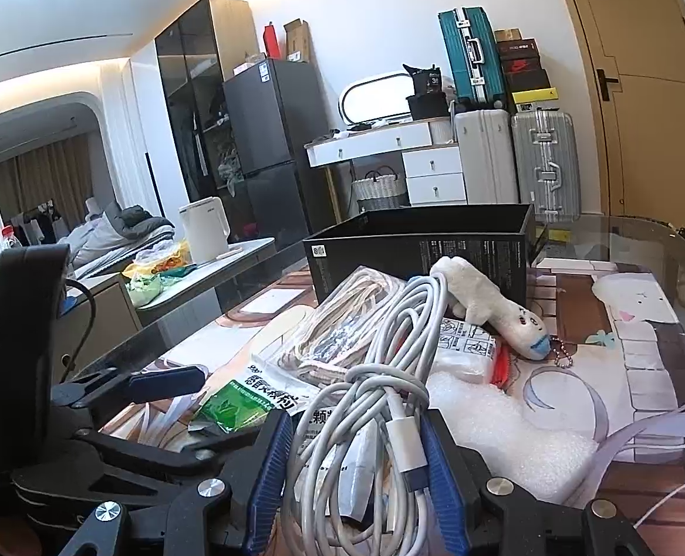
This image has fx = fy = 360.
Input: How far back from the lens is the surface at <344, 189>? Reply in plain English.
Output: Around 101.6 inches.
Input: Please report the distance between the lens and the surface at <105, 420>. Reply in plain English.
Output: 6.2 inches.
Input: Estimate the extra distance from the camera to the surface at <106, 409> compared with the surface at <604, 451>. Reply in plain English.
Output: Close to 1.6 inches.
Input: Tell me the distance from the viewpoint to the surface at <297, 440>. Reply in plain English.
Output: About 4.2 inches from the camera.
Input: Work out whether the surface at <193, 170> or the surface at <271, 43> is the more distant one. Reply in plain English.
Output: Farther: the surface at <193, 170>
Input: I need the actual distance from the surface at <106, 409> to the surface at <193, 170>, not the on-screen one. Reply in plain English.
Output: Straight line: 126.7 inches.
